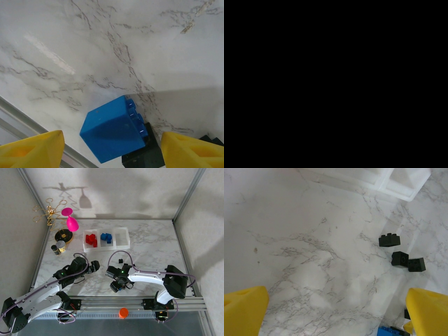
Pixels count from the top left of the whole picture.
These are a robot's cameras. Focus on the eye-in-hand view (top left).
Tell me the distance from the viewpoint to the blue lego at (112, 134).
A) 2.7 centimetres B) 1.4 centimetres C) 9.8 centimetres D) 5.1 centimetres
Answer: C) 9.8 centimetres
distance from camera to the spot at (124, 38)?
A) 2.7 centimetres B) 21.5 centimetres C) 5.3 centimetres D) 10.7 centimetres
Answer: D) 10.7 centimetres
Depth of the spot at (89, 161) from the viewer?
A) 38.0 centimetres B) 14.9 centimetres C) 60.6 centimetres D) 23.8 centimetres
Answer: B) 14.9 centimetres
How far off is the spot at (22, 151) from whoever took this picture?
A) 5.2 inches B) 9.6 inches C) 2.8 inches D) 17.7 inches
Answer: C) 2.8 inches
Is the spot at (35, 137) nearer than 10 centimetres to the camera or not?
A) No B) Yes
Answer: B) Yes
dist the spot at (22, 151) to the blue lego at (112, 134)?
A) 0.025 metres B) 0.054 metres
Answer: B) 0.054 metres
